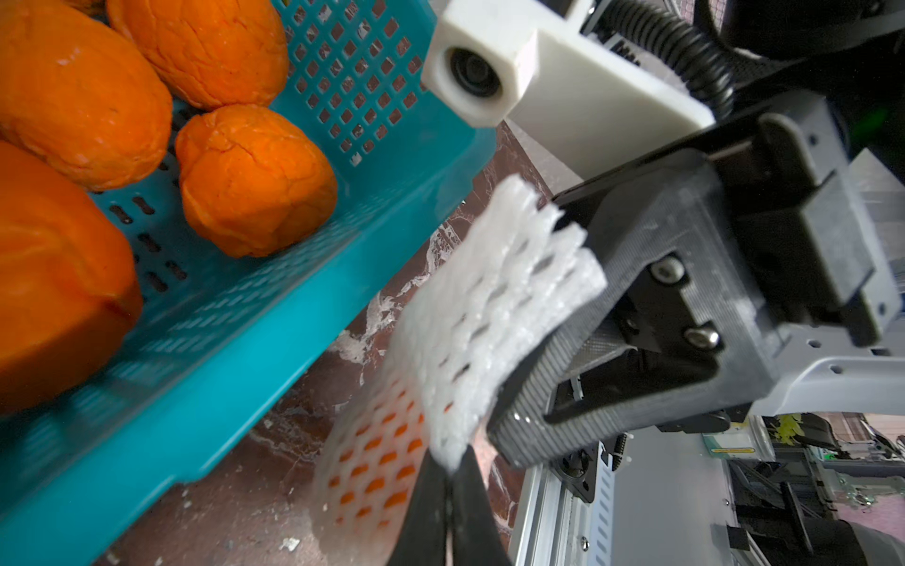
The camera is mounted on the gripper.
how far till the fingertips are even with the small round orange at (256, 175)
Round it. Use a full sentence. Moving straight along its axis, the tool tip reaches the level of the small round orange at (256, 175) after 7 cm.
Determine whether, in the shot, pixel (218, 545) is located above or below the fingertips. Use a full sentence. Pixel (218, 545) appears below the fingertips in the shot.
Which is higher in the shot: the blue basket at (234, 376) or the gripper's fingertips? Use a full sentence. In the shot, the blue basket at (234, 376) appears higher than the gripper's fingertips.
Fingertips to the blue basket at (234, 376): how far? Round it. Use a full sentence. The separation between the fingertips and the blue basket at (234, 376) measures 6 cm.
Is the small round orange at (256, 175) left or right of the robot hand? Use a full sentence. In this image, the small round orange at (256, 175) sits on the gripper's left.
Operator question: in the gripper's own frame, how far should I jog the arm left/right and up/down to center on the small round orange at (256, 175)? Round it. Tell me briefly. Shift 8 cm left and 7 cm up.
